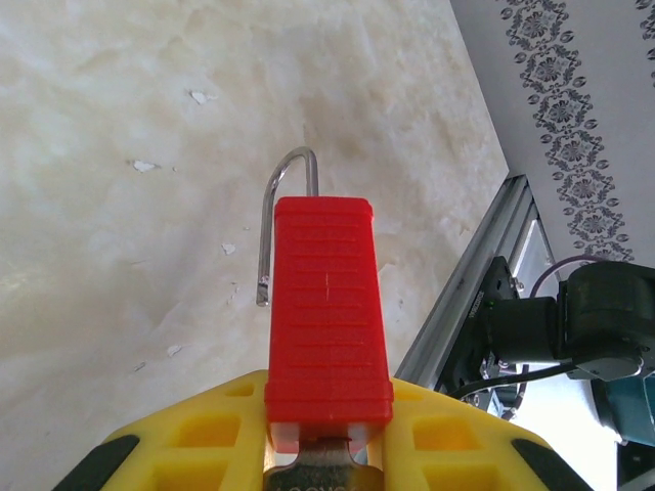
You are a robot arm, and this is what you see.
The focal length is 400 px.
> From the camera, how far is the spot at pixel <621, 267>? Round it. Spell it out.
thirty-two centimetres
> The spot at pixel <67, 451> or the spot at pixel <294, 332>, which one's closer?
the spot at pixel <294, 332>
> Which is more close to camera, the spot at pixel <229, 135> or the spot at pixel <497, 451>?
the spot at pixel <497, 451>
> What is the Euclidean distance between the spot at pixel <294, 332> and the spot at pixel <497, 451>? Round it. Spell it out.
four centimetres
> How far from the camera would you say the spot at pixel <292, 428> is? Round it. Spell it out.
six centimetres
> How much distance separates the camera from the spot at pixel <281, 335>? Round it. Spell it out.
seven centimetres
